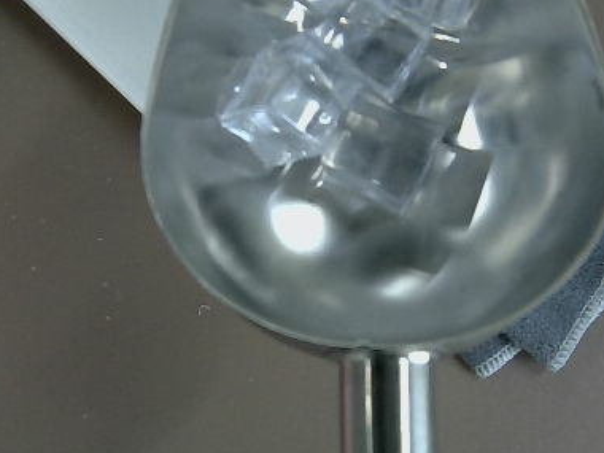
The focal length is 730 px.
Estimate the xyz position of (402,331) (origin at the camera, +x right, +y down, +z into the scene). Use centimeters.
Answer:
(1.7, 1.8, 12.3)

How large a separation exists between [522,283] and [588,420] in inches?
7.67

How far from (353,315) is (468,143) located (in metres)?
0.044

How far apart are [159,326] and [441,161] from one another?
19.3 centimetres

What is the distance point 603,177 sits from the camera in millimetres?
169

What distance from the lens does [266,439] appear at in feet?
0.974

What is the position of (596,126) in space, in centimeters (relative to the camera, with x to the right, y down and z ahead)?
(7.7, -2.6, 19.3)

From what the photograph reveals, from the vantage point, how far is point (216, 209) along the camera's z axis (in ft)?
0.459

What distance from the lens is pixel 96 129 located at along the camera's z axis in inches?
12.68

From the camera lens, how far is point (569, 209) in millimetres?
147

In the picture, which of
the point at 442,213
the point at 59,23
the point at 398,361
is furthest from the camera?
the point at 59,23

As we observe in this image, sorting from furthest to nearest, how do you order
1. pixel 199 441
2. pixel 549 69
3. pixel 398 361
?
pixel 199 441 > pixel 549 69 > pixel 398 361

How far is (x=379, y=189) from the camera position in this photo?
0.141m

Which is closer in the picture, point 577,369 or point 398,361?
point 398,361

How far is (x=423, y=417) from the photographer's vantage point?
0.359 ft

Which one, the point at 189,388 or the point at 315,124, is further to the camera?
the point at 189,388

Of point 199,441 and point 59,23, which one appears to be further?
point 59,23

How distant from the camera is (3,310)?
30.7cm

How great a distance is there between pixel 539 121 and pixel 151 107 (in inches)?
3.10

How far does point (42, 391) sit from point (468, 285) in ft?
0.737

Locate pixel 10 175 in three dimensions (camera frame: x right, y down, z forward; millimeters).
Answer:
(-124, -21, 318)

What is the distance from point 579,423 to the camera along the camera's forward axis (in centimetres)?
29.8

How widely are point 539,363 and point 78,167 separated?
212 mm
